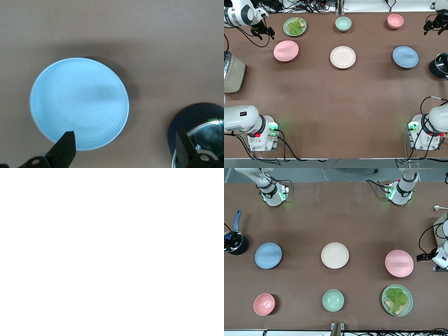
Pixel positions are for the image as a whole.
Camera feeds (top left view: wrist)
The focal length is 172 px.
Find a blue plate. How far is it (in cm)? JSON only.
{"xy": [79, 102], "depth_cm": 36.9}
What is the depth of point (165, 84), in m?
0.364
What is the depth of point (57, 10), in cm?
32.9
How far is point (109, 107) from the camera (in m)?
0.370
